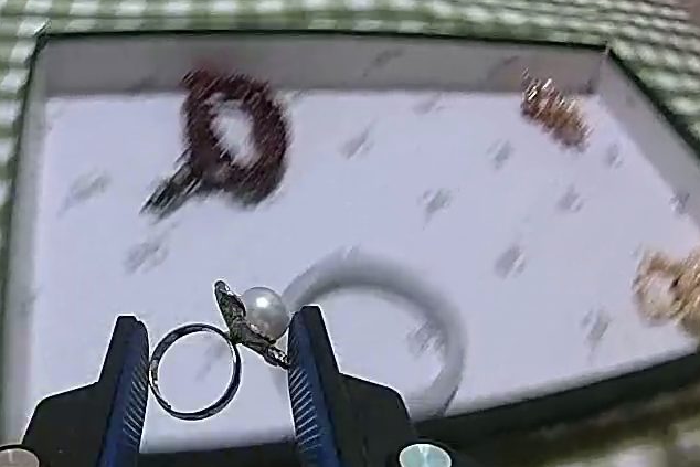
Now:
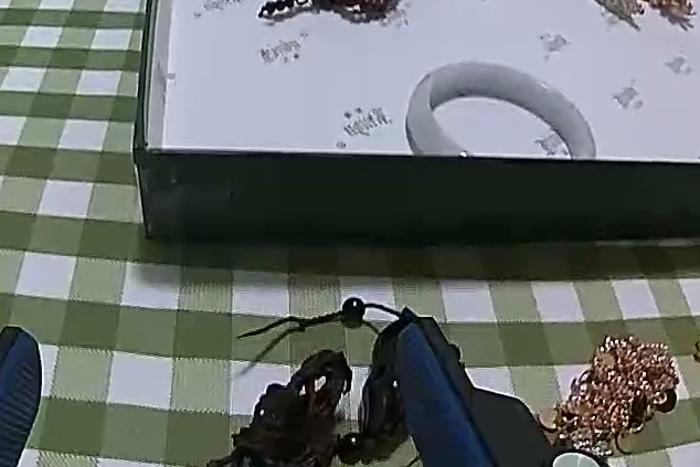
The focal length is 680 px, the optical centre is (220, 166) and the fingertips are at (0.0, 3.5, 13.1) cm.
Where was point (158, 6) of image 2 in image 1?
[21, 206]
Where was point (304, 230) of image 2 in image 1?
out of view
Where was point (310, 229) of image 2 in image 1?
out of view
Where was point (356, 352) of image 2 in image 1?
out of view
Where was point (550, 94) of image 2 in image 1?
[425, 285]
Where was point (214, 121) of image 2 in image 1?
[80, 350]
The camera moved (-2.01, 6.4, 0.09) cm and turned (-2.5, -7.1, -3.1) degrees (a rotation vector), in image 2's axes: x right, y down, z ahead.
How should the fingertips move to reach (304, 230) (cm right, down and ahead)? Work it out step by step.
In image 1: out of view, so can't triangulate
Estimated depth ≈ 18.1 cm
Right of the camera = (x - centre x) × depth / focal length = (304 - 220) × 18.1 / 680 = 2.2 cm
Down from the camera = (y - centre y) × depth / focal length = (230 - 166) × 18.1 / 680 = 1.7 cm
Offset = (right, down, depth) - fingertips = (2.2, 1.7, 18.1) - (0.0, 3.5, 13.1) = (2.2, -1.8, 5.0) cm
Between the fingers? no
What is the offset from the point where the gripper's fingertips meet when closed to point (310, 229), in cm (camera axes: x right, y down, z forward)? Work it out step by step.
In image 1: out of view, so can't triangulate
Estimated depth ≈ 18.0 cm
Right of the camera = (x - centre x) × depth / focal length = (310 - 220) × 18.0 / 680 = 2.4 cm
Down from the camera = (y - centre y) × depth / focal length = (229 - 166) × 18.0 / 680 = 1.7 cm
Offset = (right, down, depth) - fingertips = (2.4, 1.7, 18.0) - (0.0, 3.5, 13.1) = (2.4, -1.8, 4.9) cm
Between the fingers? no
